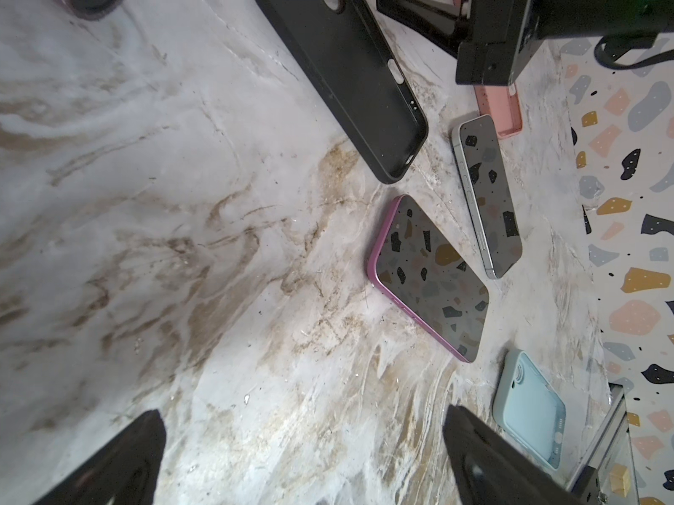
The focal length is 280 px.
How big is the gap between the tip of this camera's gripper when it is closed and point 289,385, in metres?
0.071

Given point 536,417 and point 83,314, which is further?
point 536,417

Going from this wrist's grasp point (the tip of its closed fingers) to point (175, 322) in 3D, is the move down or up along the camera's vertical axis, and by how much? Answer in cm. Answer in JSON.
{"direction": "up", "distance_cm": 2.4}

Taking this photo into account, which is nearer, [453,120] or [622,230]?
[453,120]

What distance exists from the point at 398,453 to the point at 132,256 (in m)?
0.209

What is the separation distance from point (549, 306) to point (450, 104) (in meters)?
0.274

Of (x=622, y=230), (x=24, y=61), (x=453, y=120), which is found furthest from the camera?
(x=622, y=230)

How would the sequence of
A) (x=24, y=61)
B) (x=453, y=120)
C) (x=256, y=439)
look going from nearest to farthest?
(x=24, y=61) → (x=256, y=439) → (x=453, y=120)

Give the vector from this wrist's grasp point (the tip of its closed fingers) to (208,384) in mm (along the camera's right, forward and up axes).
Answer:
(-52, 40, -6)

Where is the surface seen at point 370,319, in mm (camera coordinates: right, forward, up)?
(22, 202, -44)

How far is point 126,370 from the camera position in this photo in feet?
0.364

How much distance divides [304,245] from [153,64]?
0.375ft

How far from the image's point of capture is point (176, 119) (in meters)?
0.135

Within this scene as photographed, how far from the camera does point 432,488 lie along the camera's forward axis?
22.5cm

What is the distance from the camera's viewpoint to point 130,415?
110mm

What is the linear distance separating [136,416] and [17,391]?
42 millimetres

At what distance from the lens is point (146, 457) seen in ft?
0.248

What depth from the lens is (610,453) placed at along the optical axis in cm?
48.1

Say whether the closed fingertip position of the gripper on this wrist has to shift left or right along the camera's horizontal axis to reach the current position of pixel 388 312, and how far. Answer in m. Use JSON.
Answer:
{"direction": "right", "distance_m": 0.048}

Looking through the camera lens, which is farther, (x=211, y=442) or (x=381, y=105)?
(x=381, y=105)

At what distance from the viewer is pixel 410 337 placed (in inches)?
8.91

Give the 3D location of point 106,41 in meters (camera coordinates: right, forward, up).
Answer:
(-0.103, 0.120, 0.088)

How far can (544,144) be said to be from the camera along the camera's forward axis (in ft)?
1.405

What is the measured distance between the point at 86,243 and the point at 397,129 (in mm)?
215

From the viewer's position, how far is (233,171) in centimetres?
15.0

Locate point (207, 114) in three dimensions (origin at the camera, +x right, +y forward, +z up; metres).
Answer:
(-0.068, 0.145, 0.067)

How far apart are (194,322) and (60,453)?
6.5cm
